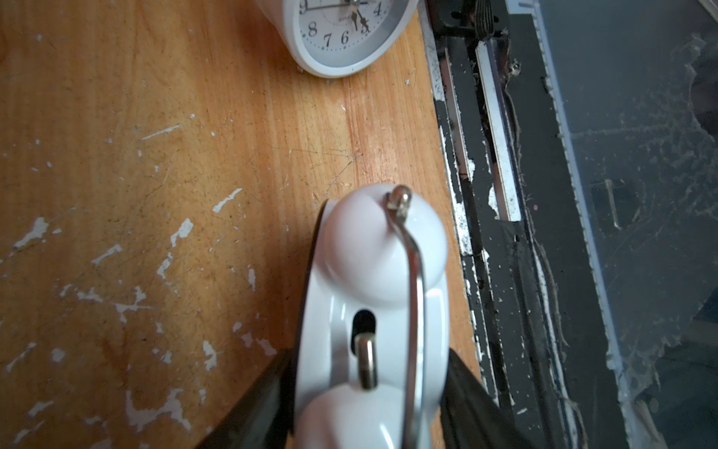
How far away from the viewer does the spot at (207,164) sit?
0.147 m
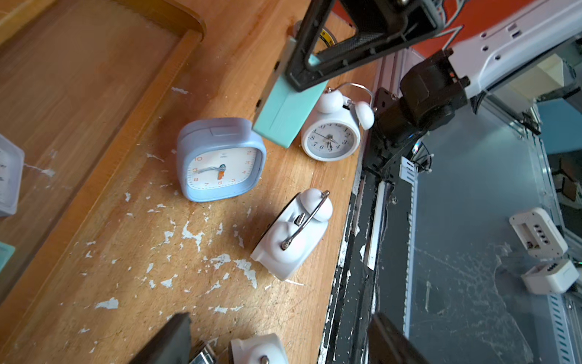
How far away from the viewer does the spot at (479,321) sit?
0.412 m
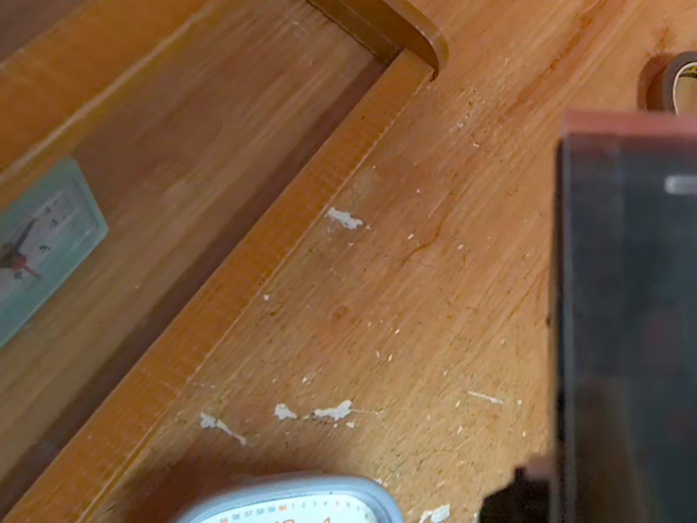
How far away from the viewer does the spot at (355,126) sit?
0.341 m
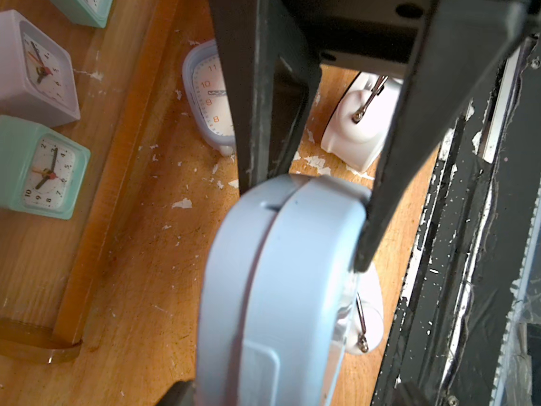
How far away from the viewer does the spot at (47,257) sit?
0.297 m
